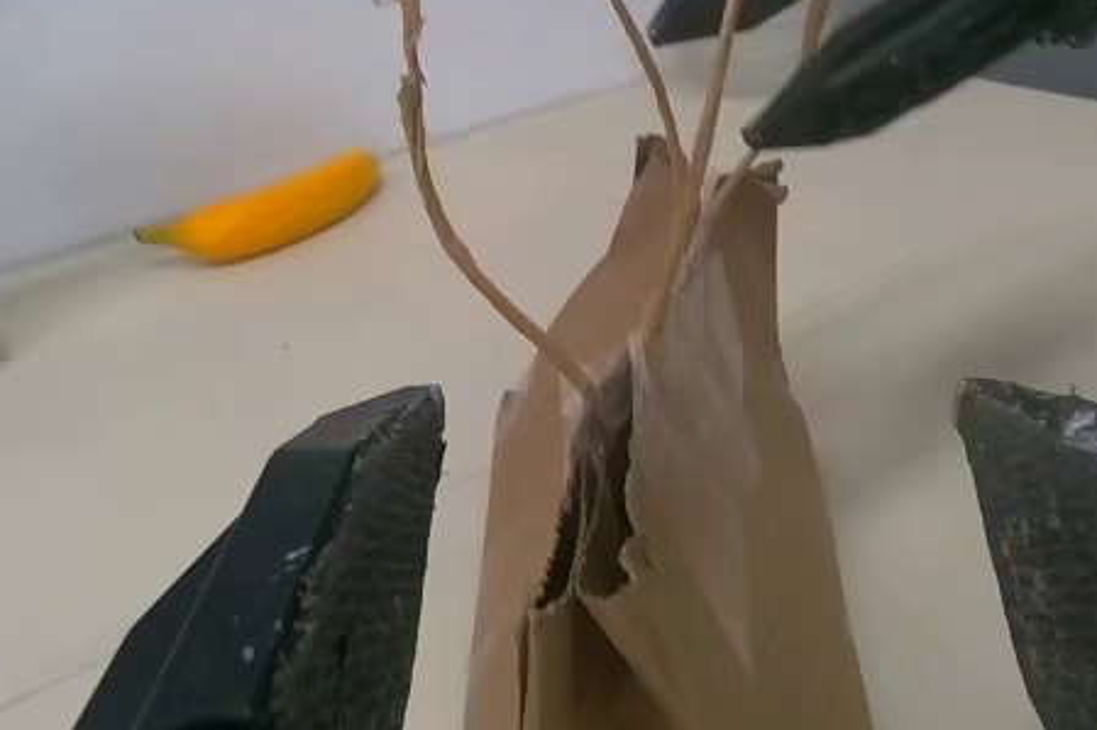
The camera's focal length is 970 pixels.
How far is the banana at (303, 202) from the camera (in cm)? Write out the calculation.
Physical size ≈ 13.3 cm
Edge pixels: (182, 248), (376, 176)
Size in the image = √((376 - 182)² + (248 - 176)²) = 207 px
Distance from the camera = focal length × physical size / size in the image = 970 × 13.3 / 207 = 62.3 cm
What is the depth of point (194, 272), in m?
0.591
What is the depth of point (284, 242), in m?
0.609
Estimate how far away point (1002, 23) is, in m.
0.204
